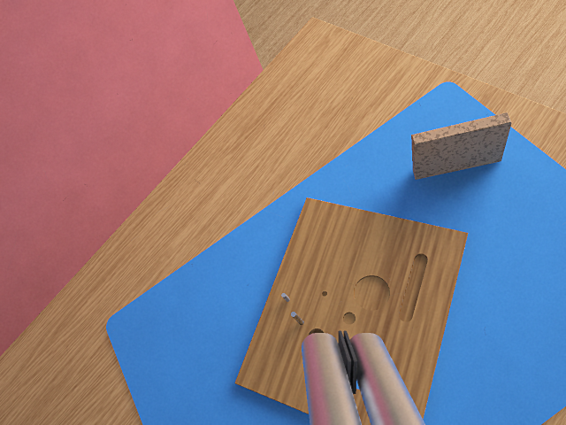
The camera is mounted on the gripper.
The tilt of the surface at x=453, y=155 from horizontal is 90°.
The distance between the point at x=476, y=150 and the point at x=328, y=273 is 195 mm.
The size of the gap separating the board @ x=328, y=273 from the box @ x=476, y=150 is 52 mm.
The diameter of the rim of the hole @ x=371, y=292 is 36 mm.
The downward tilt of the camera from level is 59°.
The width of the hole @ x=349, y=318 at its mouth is 12 mm.
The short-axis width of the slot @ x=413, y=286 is 13 mm.
